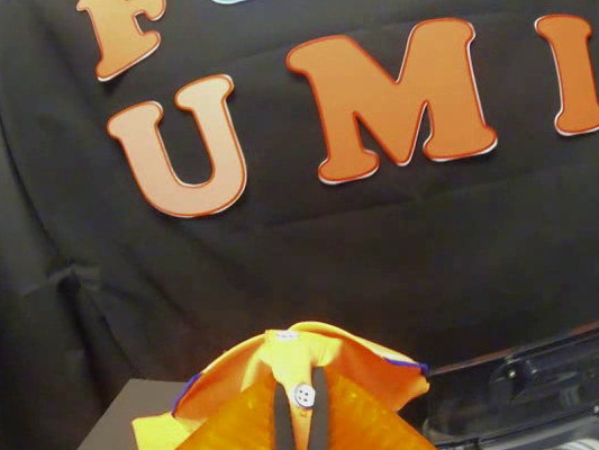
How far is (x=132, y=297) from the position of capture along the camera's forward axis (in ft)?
3.018

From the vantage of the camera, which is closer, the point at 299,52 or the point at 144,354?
the point at 299,52

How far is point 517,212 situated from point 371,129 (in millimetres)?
393

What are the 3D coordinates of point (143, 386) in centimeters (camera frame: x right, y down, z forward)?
(-26.3, 31.3, 51.1)

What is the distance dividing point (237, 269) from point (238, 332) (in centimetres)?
22.5

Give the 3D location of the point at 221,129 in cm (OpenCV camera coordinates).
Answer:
(-16.0, -22.3, 71.0)

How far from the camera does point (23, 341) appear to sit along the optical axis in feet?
2.314

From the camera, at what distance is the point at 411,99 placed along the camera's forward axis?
644 millimetres

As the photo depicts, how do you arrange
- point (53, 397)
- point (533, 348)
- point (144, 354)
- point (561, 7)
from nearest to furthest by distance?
point (533, 348) → point (561, 7) → point (53, 397) → point (144, 354)

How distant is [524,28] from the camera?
0.543 meters

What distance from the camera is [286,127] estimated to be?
695 millimetres

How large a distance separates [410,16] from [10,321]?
1248 millimetres

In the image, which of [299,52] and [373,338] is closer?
[299,52]

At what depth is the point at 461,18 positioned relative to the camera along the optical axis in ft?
1.840

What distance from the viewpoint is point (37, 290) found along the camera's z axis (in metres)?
0.769

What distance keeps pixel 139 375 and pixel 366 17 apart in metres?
1.269

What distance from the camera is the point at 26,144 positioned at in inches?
29.12
